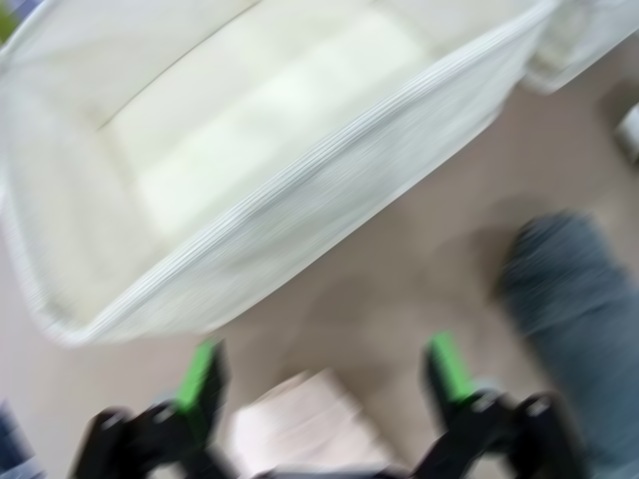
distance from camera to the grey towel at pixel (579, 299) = 156 mm
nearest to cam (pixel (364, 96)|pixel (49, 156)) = Pixel (49, 156)
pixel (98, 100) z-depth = 255 mm
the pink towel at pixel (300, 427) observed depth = 173 mm
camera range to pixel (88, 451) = 71 mm
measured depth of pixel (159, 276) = 113 mm
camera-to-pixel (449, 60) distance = 106 mm
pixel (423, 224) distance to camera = 239 mm
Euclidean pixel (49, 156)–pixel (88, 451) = 190 mm
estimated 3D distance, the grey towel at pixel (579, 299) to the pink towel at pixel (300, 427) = 164 mm
